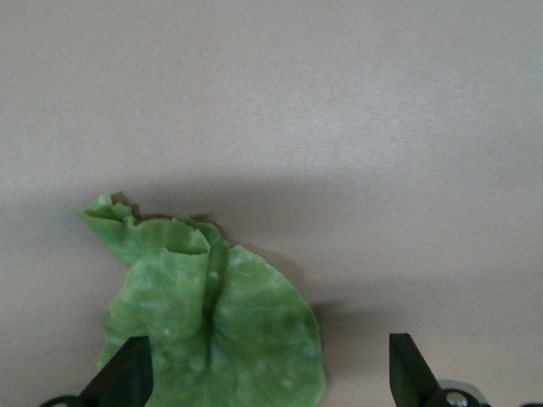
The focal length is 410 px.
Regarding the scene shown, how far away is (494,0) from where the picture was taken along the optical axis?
19.9cm

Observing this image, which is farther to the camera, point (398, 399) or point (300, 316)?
point (300, 316)

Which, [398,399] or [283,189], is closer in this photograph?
[398,399]

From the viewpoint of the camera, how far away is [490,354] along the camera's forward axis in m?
0.22

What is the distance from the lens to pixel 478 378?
21.9 cm

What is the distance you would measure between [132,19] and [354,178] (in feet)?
0.46

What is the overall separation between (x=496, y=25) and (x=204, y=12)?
0.15m

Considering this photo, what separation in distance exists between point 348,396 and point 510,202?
13.7 cm

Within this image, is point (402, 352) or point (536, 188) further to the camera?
point (536, 188)

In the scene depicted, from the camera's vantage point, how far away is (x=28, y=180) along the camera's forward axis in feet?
0.70

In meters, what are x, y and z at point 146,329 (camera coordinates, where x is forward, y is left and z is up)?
(0.199, 0.060, -0.060)

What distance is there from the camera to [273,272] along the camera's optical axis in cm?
20.4

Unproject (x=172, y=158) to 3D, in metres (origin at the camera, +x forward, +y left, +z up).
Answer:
(0.211, 0.051, 0.023)

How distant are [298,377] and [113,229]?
4.68 inches

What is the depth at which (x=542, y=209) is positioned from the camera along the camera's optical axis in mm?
209

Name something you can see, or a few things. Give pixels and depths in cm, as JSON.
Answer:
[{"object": "lettuce", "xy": [212, 344], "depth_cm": 20.3}]

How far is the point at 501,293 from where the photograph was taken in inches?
8.42

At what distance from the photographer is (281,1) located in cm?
20.2
